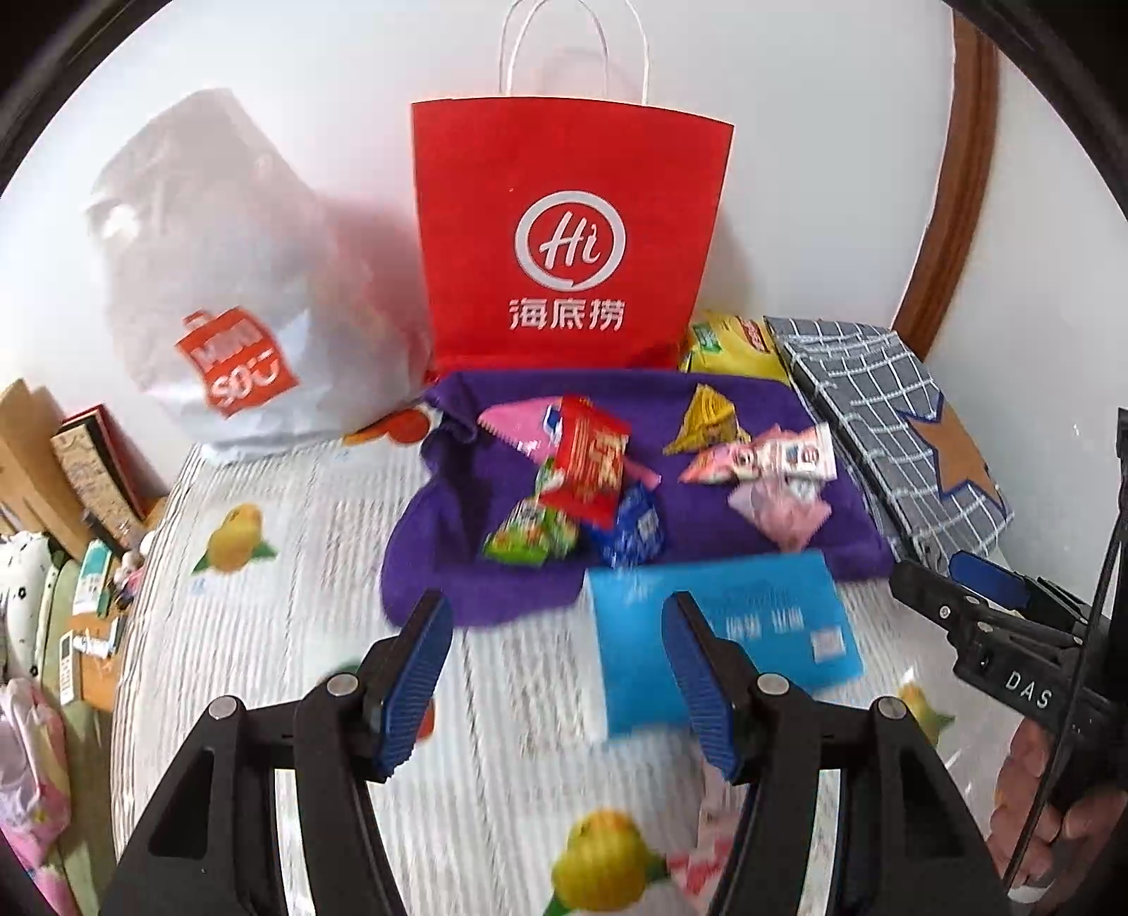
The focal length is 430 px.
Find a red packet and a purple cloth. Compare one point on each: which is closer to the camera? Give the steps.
Red packet: at (585, 485), depth: about 24.5 cm
Purple cloth: at (479, 481), depth: about 32.3 cm
Compare the depths: 24.5 < 32.3
Closer to the camera: red packet
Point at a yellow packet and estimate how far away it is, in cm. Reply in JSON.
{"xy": [722, 344], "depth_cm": 40.7}
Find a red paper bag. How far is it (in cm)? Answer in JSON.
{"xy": [565, 218], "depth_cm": 27.2}
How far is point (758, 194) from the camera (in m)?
0.363
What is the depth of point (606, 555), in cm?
26.3
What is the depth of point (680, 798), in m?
0.189
